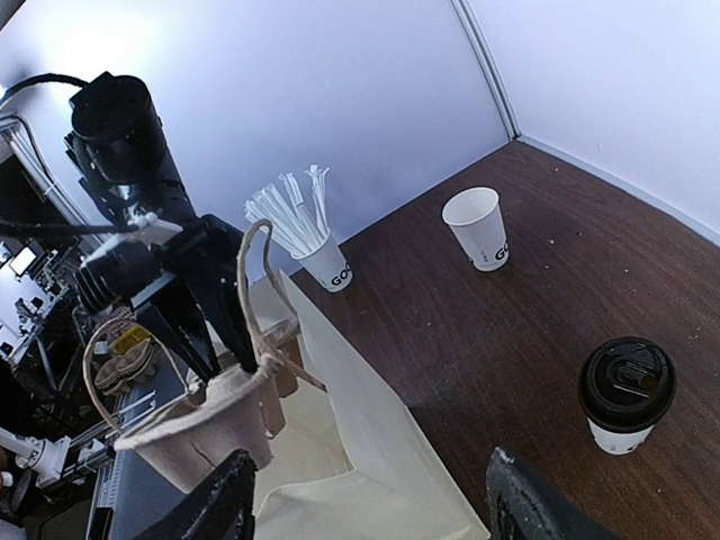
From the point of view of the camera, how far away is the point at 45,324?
2814 mm

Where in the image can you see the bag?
(371,451)

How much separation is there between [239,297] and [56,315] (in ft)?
13.944

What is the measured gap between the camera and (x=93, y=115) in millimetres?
189

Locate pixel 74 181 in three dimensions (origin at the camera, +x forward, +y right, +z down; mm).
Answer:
(708, -689, -203)

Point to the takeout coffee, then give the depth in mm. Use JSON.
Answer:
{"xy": [627, 394], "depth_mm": 242}

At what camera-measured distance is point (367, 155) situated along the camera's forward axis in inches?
33.59

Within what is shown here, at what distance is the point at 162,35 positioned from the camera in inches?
23.76

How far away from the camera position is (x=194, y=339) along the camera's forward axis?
25.6 centimetres

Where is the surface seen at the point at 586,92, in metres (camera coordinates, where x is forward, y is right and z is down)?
(0.543, 0.386, -0.305)

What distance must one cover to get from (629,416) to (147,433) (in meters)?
0.319

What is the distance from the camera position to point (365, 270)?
0.757 m

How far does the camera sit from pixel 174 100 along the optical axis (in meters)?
0.681

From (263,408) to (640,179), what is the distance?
66.6 cm

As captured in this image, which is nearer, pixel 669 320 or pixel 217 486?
pixel 217 486

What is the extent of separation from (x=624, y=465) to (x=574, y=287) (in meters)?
0.260

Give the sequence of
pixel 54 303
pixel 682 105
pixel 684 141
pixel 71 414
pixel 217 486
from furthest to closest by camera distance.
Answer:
pixel 54 303 → pixel 71 414 → pixel 684 141 → pixel 682 105 → pixel 217 486

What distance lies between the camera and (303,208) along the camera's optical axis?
2.305 feet

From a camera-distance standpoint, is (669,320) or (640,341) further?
(669,320)
